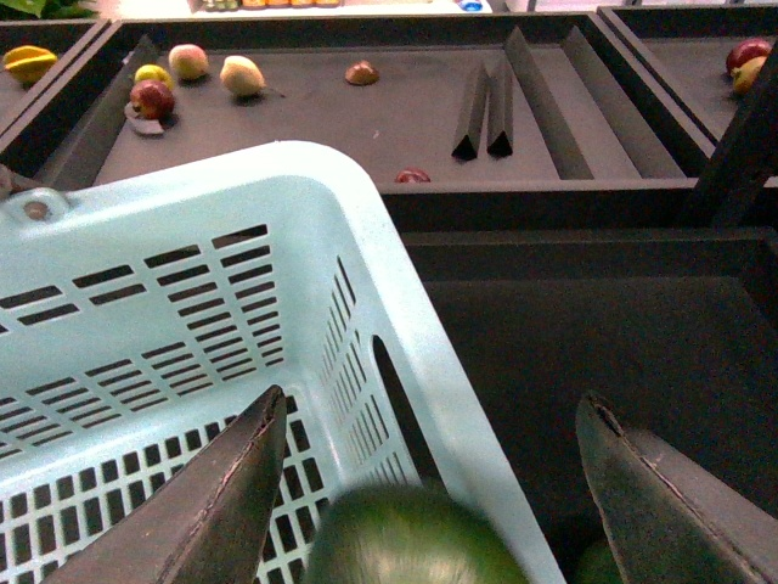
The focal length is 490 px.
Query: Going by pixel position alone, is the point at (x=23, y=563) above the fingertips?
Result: no
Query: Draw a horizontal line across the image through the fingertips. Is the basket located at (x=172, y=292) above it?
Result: yes
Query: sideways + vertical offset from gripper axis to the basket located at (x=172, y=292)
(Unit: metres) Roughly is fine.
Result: 0.12 left, 0.05 down
